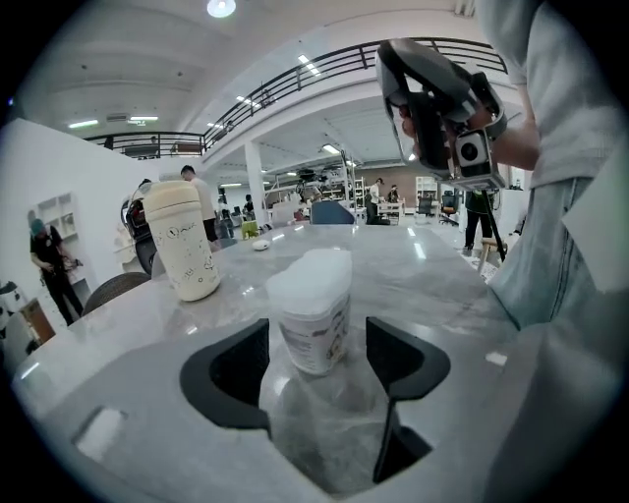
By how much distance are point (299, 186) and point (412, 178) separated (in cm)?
512.3

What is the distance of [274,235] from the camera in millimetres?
593

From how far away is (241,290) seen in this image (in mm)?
227

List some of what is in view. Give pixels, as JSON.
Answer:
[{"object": "cotton swab container", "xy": [314, 335]}]

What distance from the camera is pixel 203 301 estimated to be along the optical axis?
0.20 metres

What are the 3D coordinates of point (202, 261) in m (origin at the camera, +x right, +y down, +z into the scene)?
(-0.177, 0.023, 0.196)

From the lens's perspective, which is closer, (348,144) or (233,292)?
(233,292)

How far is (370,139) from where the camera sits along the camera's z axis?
3.74m

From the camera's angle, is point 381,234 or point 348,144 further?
point 348,144

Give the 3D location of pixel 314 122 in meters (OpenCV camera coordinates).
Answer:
(-0.047, -2.627, 2.584)

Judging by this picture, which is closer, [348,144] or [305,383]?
[305,383]

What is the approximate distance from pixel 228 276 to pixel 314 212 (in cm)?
101.2

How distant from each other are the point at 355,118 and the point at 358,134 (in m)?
0.92

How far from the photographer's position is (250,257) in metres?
0.37

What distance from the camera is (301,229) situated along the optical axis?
2.121 ft

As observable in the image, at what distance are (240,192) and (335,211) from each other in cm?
563.9

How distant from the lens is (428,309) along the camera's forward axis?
0.468 feet

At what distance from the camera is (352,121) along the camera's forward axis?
2753 millimetres
